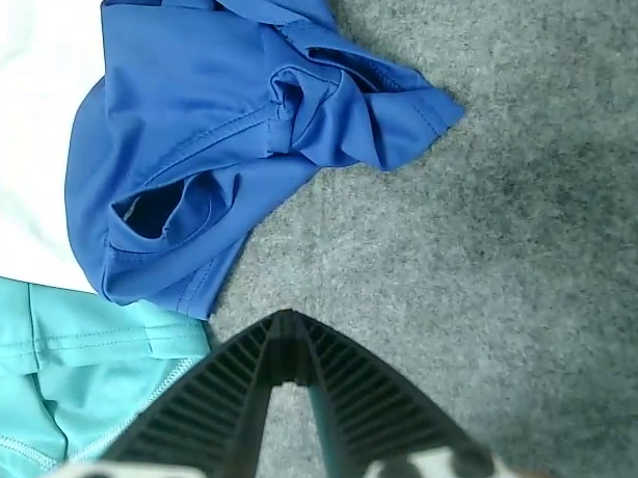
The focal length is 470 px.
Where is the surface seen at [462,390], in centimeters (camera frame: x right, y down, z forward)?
(7.1, 7.5, 23.1)

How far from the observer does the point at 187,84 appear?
239mm

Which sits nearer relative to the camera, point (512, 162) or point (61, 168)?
point (512, 162)

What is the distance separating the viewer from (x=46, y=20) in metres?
0.277

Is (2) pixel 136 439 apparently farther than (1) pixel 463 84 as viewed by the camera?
No

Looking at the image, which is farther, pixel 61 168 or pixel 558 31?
pixel 61 168

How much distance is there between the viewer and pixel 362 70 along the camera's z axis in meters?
0.226

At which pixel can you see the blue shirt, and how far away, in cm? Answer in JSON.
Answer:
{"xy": [220, 127], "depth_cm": 24.9}

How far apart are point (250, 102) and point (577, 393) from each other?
21.3 centimetres

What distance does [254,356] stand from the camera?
112 millimetres

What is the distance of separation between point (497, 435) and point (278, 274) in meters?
0.135

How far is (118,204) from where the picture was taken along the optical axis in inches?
8.63

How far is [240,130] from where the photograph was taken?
0.247 m

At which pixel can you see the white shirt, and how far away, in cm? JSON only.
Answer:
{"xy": [32, 127], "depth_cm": 26.6}

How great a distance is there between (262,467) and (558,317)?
0.564 ft

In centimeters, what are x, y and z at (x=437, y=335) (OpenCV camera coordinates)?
(6.0, 4.8, 23.5)

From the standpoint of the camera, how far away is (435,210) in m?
0.239

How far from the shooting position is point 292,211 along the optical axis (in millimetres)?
256

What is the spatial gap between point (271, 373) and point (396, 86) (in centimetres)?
17.2
